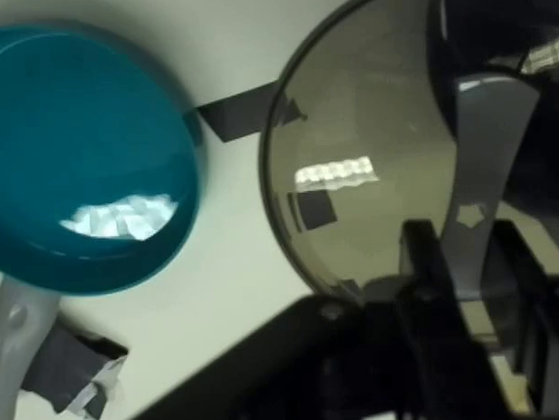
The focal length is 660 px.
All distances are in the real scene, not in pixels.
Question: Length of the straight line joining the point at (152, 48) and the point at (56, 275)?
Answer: Approximately 4.3 inches.

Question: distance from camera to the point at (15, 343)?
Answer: Approximately 12.3 inches.

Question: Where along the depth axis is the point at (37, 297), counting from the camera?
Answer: Approximately 12.1 inches.

